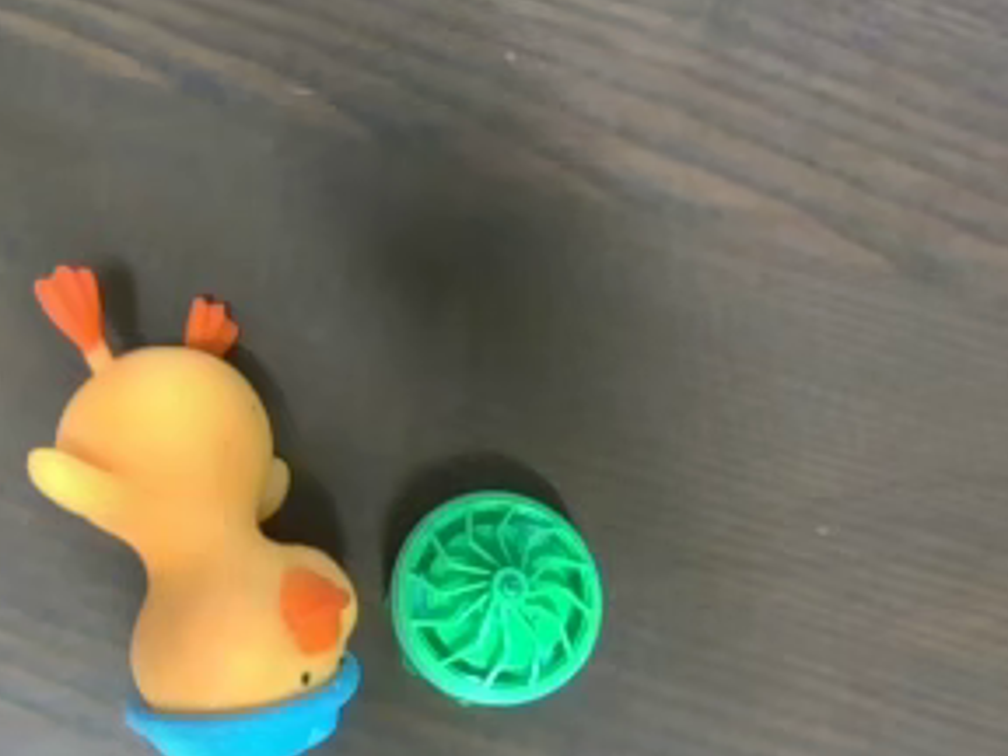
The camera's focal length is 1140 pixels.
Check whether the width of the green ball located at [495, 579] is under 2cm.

nope

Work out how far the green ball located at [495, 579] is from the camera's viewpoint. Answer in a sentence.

The camera sees the green ball located at [495, 579] at a depth of 27cm.

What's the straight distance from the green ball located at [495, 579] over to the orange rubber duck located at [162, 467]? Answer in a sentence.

Between the green ball located at [495, 579] and the orange rubber duck located at [162, 467], the distance is 8cm.

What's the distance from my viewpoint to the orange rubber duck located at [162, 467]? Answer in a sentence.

The orange rubber duck located at [162, 467] appears at a camera distance of 26cm.

